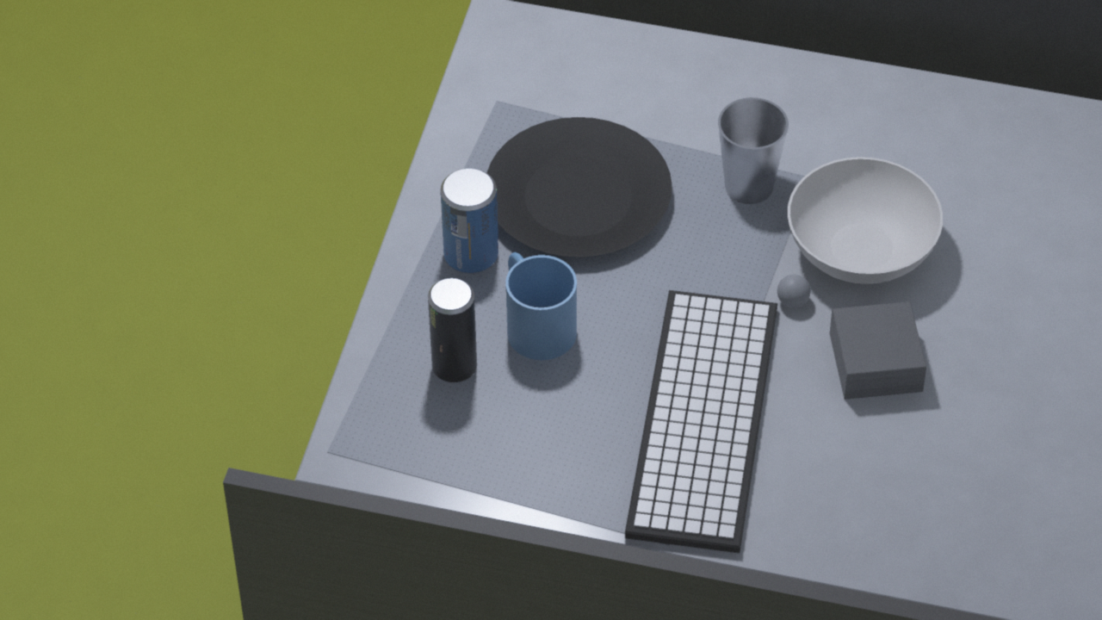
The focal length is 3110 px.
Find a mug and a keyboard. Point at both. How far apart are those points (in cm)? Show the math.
Mug: at (541, 306), depth ≈ 368.5 cm
Keyboard: at (702, 422), depth ≈ 356.0 cm
Difference in the image plane ≈ 22.8 cm
Depth difference = 368.5 − 356.0 = 12.5 cm
Total distance = √(difference in the image plane² + depth difference²) = √(22.8² + 12.5²) = 26.0 cm
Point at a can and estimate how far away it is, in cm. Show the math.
Location: (469, 220)
Edges: (442, 222), (497, 220)
Apparent span = √((497 − 442)² + (222 − 220)²) = 55 px
Physical span ≈ 6.5 cm
Depth = focal length × physical span ÷ apparent span = 3110 × 6.5 ÷ 55 = 367.5 cm
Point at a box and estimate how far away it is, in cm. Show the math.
Location: (877, 350)
Edges: (873, 304), (882, 395)
Apparent span = √((882 − 873)² + (395 − 304)²) = 91 px
Physical span ≈ 11.0 cm
Depth = focal length × physical span ÷ apparent span = 3110 × 11.0 ÷ 91 = 375.9 cm
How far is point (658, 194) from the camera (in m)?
3.779
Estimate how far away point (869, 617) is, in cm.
315.9
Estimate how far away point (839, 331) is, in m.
3.603
